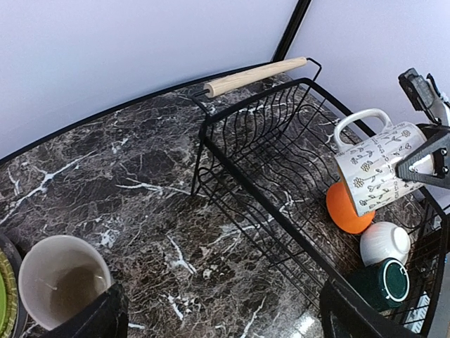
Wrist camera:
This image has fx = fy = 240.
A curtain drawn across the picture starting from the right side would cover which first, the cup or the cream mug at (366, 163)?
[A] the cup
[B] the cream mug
B
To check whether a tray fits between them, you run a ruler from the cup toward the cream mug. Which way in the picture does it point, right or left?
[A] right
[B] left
A
